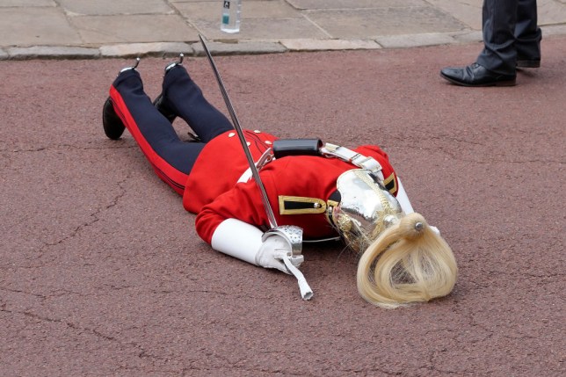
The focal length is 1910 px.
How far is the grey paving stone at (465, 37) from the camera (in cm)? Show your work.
Opposite edges: (451, 36), (482, 35)
Physical span ≈ 19.7 cm
Apparent span = √((482 - 451)² + (36 - 35)²) = 31 px
Depth = focal length · physical span / apparent span = 1910 · 19.7 / 31 = 1213.8 cm
